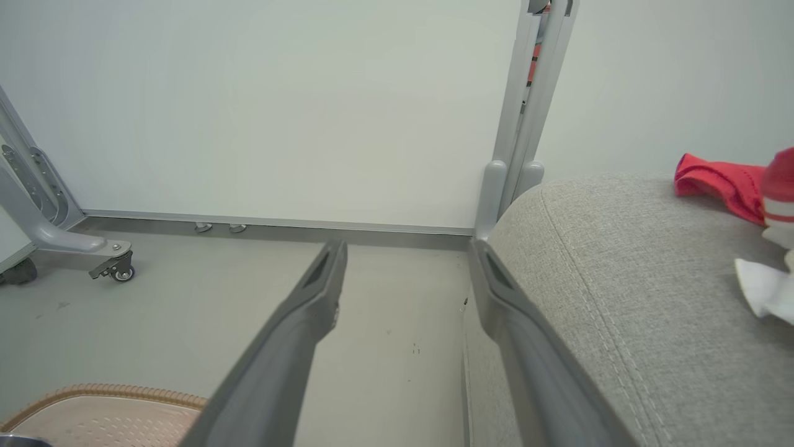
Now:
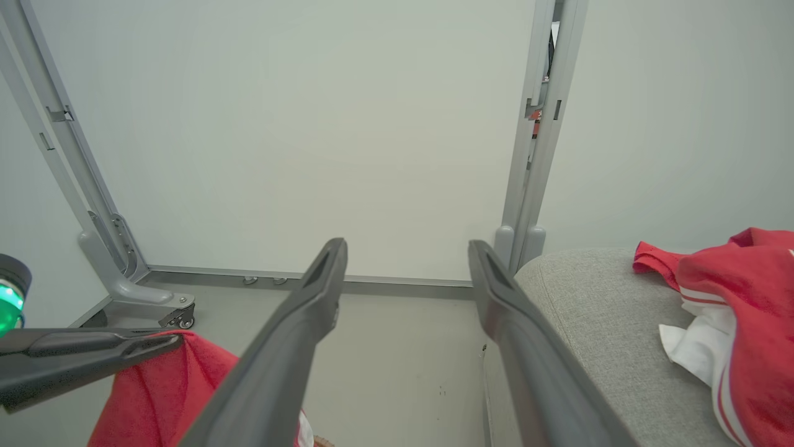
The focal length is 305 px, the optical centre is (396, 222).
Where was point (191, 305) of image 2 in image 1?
[127, 253]
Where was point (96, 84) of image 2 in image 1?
out of view
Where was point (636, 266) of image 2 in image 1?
[682, 184]
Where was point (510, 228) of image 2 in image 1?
[502, 164]
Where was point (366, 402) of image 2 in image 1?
[326, 362]
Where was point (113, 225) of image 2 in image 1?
[34, 162]
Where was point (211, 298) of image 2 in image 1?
[158, 248]
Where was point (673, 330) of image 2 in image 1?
[757, 269]
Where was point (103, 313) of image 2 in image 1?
[30, 263]
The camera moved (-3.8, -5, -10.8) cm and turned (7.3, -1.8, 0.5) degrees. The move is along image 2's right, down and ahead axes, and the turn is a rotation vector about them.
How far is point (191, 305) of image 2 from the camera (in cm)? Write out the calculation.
Match in image 1: (127, 253)
Lens distortion: too large to triangulate
Depth by eye ≈ 71.6 cm
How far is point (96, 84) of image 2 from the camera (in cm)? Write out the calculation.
Match in image 1: out of view, so can't triangulate
Depth by eye ≈ 60.6 cm
